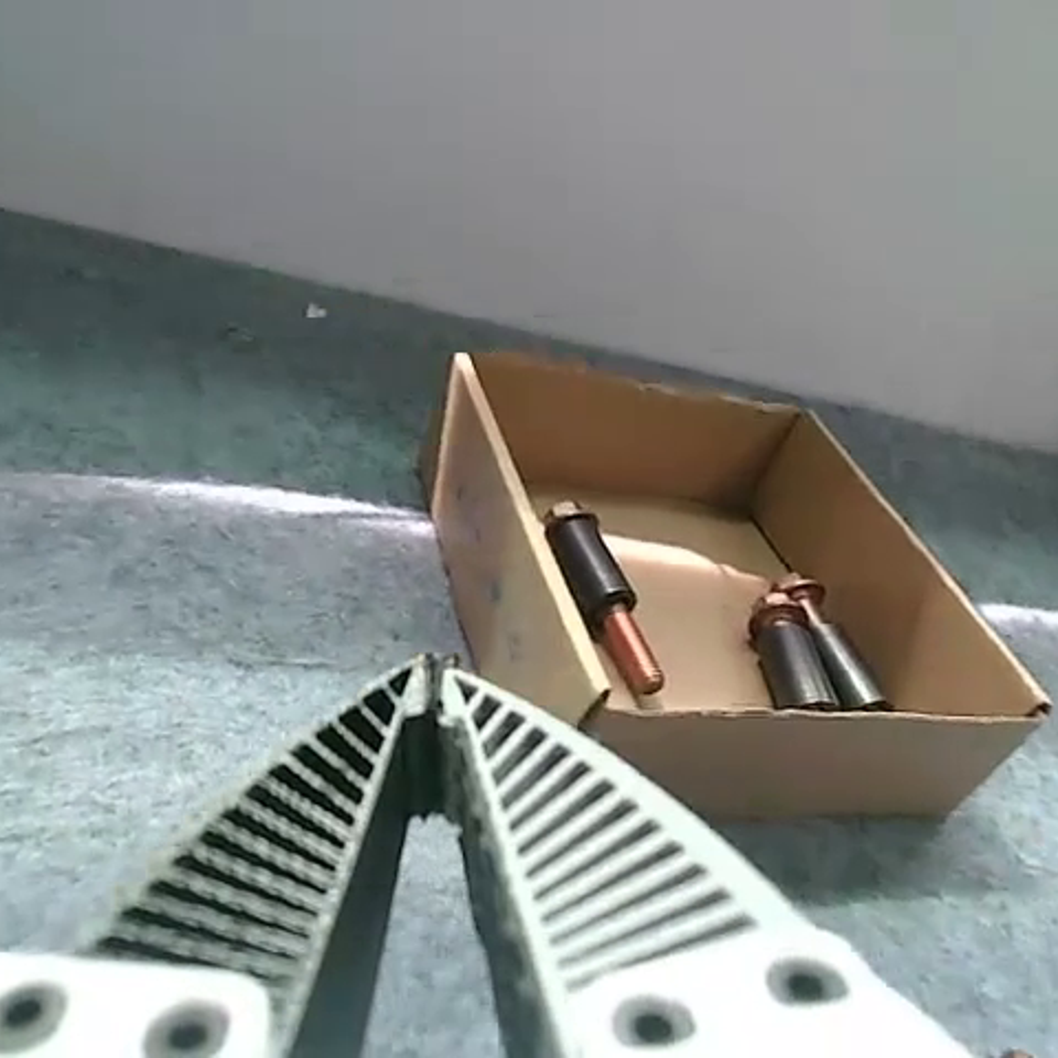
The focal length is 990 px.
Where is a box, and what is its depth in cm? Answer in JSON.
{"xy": [785, 761], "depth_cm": 26.5}
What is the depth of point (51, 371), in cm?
33.8
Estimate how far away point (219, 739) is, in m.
0.247
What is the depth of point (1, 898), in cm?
20.2
